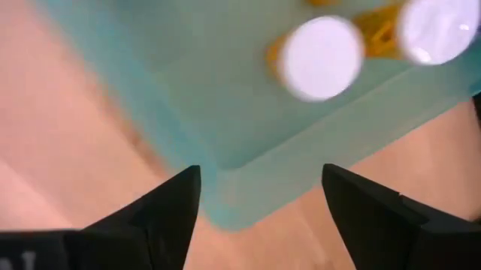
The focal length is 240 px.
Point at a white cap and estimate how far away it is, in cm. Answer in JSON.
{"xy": [321, 58], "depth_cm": 13.3}
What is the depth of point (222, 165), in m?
0.222
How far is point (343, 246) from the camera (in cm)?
26.3
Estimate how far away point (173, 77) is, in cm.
19.5
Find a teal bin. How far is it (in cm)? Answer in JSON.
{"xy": [174, 51], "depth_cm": 18.9}
